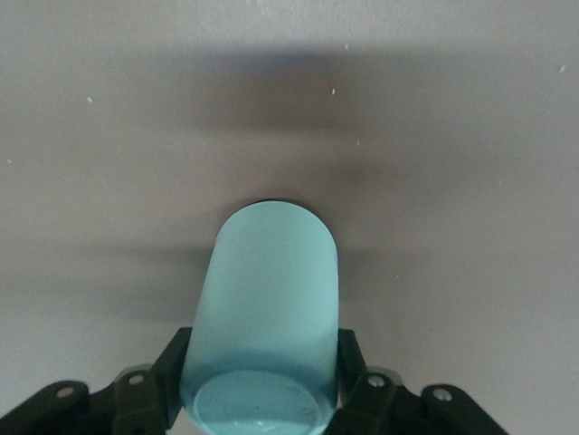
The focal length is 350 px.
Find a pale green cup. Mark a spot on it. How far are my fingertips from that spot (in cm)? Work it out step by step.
Where the fingertips would meet: pixel (268, 346), depth: about 16.4 cm
Pale green cup: pixel (258, 375), depth: about 11.4 cm
Ahead = object depth - fingertip depth = 11.4 - 16.4 = -5.0 cm
Right of the fingertips: about 0.0 cm
Down from the fingertips: about -0.8 cm
Total distance = sqrt(ahead^2 + right^2 + down^2) = sqrt((-5.0)^2 + 0.0^2 + (-0.8)^2) = 5.1 cm
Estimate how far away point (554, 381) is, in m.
0.227
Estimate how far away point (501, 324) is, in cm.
20.6
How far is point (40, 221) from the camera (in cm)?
18.9
